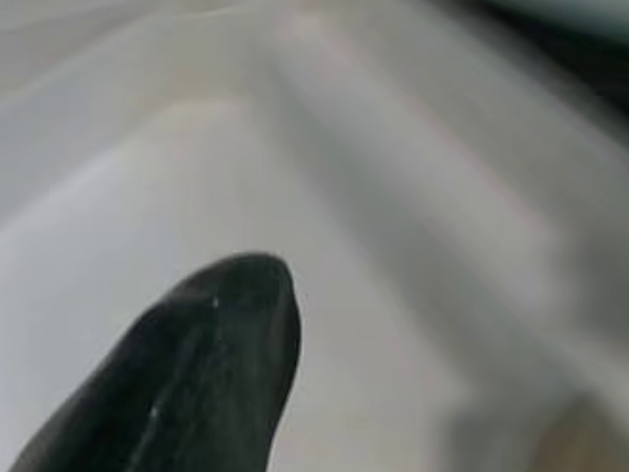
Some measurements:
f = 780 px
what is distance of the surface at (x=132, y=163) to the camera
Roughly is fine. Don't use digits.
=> Twenty-three centimetres
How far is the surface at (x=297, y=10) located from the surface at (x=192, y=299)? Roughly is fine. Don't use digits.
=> Twenty-two centimetres
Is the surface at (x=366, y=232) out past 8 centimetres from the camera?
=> Yes
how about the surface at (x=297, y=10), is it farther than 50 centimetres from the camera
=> No
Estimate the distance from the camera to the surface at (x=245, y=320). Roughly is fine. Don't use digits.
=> Eight centimetres
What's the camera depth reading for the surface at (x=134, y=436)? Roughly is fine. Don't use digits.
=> Seven centimetres
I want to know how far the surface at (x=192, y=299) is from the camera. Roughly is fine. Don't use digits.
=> Eight centimetres
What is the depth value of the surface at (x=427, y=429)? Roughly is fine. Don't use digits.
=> Fifteen centimetres
